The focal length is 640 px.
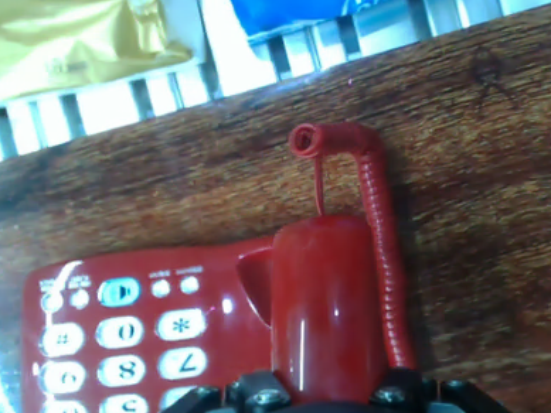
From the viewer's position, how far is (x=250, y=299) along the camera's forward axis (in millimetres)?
324

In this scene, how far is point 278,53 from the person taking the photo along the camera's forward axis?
0.35m

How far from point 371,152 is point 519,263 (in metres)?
0.10

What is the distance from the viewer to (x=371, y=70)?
0.34 m

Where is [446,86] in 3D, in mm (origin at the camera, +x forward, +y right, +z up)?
(336, 92, 64)

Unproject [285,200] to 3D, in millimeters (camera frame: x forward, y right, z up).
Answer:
(350, 5, 3)

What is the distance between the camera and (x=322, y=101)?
0.35 metres

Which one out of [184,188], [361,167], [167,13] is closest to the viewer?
[167,13]

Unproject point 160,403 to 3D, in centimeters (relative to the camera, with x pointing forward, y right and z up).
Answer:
(31.6, -5.4, -9.5)

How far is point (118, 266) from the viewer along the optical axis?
337mm

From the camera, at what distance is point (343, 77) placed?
34.4 cm

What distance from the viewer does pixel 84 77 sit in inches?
13.29

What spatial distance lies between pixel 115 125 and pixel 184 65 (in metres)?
0.05

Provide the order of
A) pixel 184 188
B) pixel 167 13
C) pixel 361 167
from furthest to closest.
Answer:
pixel 184 188, pixel 361 167, pixel 167 13

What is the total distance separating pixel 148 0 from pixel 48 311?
0.16 m

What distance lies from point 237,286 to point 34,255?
0.399ft

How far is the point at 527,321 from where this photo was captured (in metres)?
0.33

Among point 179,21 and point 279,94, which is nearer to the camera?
point 179,21

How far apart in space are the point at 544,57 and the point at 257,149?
16.2cm

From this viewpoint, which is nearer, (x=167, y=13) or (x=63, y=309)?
(x=167, y=13)

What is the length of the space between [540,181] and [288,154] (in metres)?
0.14

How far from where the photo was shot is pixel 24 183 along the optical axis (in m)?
0.37

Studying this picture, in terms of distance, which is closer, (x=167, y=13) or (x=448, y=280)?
(x=167, y=13)
